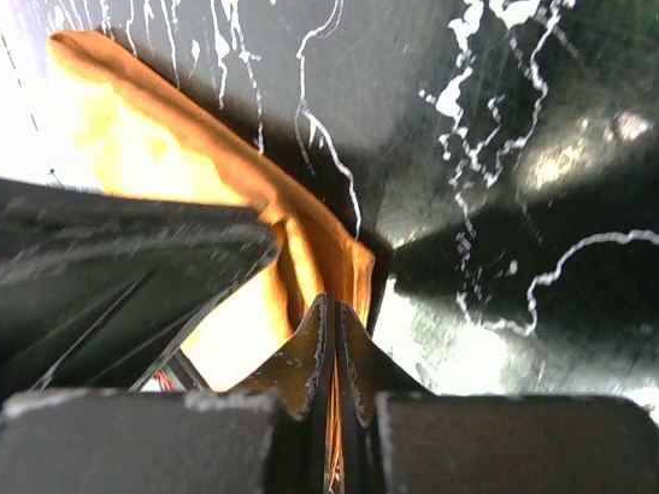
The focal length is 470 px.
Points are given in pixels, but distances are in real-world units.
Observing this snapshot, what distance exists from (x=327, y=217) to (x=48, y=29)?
301 millimetres

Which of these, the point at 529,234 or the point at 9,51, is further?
the point at 9,51

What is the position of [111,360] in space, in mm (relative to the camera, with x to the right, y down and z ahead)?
(-54, 28, 118)

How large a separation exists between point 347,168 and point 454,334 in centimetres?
5.7

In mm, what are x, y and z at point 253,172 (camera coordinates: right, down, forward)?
(-25, -25, 157)

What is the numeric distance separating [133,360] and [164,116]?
4.23 inches

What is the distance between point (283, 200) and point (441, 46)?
0.223 ft

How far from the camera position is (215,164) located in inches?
6.53

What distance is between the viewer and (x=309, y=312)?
127 mm

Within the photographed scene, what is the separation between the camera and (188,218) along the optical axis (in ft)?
0.409

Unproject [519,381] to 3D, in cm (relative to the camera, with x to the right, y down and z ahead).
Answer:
(4.9, 3.5, 12.0)

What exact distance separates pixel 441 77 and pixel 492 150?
19 mm

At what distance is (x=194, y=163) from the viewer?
17.9cm

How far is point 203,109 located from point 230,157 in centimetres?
4.2

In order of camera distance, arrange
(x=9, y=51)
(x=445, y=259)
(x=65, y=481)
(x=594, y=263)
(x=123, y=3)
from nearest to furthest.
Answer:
(x=65, y=481) → (x=594, y=263) → (x=445, y=259) → (x=123, y=3) → (x=9, y=51)

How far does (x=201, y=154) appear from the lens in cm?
17.2

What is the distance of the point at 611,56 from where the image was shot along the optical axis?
0.247 feet

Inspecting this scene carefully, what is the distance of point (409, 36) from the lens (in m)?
0.104

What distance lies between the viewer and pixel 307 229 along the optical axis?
0.486ft

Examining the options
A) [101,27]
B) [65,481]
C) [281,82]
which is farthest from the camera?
[101,27]

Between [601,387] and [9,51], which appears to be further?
[9,51]

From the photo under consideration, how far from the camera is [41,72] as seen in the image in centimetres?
40.0
